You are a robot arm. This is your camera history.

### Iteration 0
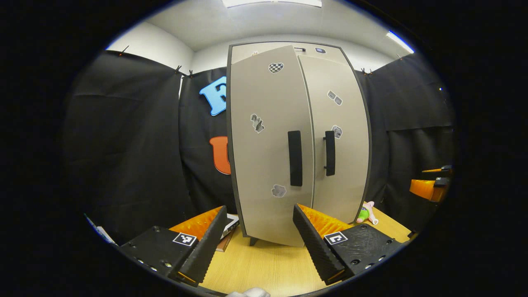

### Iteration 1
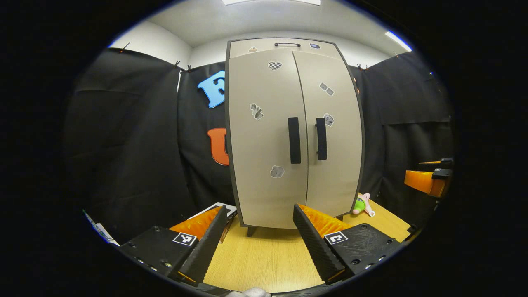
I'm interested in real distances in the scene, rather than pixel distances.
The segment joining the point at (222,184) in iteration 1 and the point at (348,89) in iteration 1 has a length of 100 centimetres.
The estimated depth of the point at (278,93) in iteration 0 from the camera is 31 centimetres.
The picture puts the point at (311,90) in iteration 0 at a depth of 28 centimetres.
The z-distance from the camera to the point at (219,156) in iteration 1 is 91 centimetres.
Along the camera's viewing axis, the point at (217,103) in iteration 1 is 87 centimetres out.
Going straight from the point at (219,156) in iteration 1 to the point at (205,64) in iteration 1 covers 87 centimetres.
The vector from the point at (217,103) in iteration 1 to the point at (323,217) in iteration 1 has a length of 98 centimetres.
